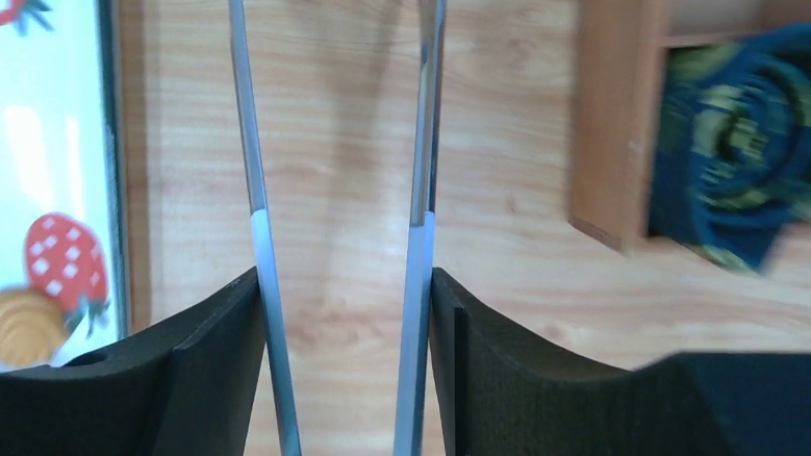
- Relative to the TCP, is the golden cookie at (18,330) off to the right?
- No.
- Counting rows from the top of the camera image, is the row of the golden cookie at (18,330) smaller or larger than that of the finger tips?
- Larger.
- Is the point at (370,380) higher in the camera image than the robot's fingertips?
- No.
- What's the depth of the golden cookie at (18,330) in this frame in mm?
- 216 mm.
